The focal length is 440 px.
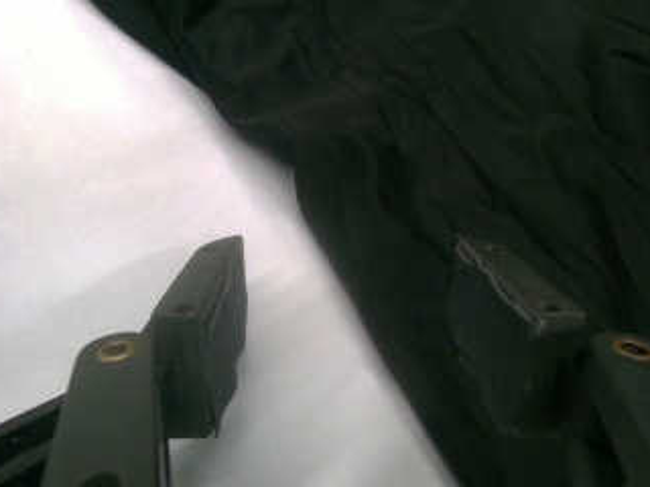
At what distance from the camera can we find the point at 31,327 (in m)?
0.098

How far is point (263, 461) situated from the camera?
97 millimetres

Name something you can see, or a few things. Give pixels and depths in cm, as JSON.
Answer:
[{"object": "black cloth", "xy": [533, 122], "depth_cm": 19.2}]

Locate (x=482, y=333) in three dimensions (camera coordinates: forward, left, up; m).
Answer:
(0.081, -0.029, -0.016)

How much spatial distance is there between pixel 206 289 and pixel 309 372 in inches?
1.82

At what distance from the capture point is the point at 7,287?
101mm

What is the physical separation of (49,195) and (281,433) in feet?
0.285

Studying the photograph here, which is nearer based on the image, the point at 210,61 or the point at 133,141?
the point at 133,141

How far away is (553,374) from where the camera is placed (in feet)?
0.226

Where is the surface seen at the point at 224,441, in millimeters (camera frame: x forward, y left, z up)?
(97, 22, -44)

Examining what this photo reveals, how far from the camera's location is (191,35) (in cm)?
16.1

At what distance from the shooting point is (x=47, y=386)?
9.3 cm

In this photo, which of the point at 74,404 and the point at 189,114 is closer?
the point at 74,404

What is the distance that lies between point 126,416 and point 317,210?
0.261 ft

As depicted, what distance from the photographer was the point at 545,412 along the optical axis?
0.231ft

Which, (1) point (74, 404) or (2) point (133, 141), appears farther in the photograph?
(2) point (133, 141)

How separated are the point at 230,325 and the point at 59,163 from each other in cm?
7.9

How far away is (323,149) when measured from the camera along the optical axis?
134 mm
